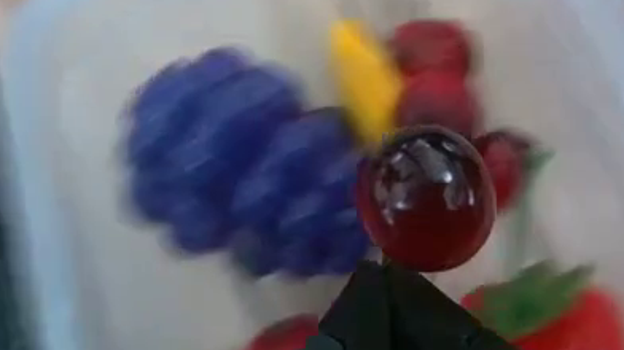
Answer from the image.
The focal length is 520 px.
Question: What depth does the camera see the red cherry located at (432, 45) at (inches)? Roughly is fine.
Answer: approx. 5 in

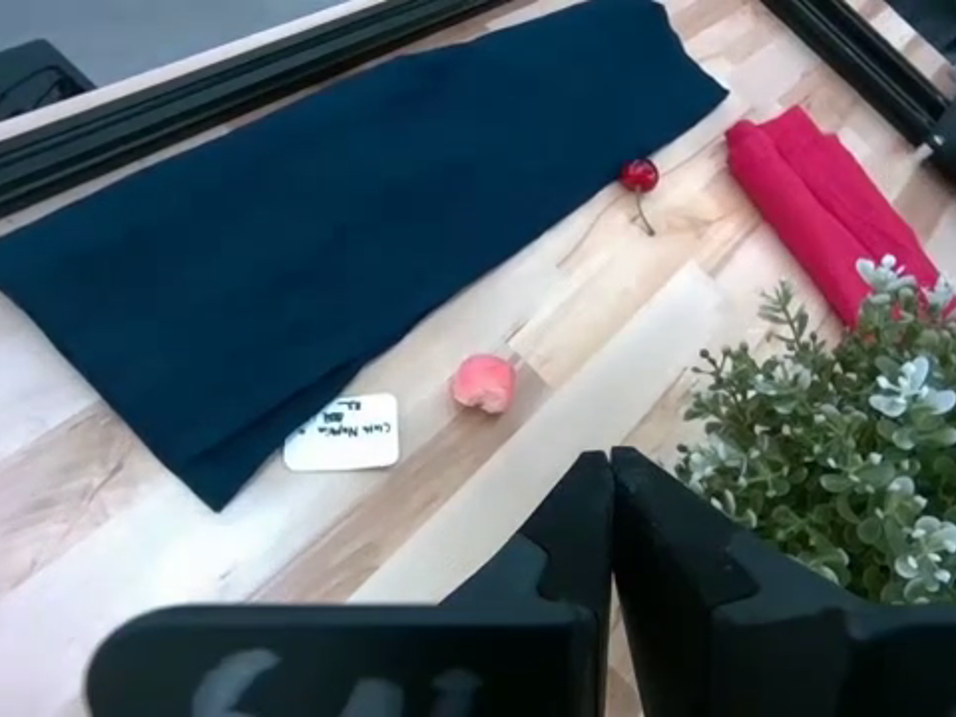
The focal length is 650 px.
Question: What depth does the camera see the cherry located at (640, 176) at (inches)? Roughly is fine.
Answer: approx. 17 in

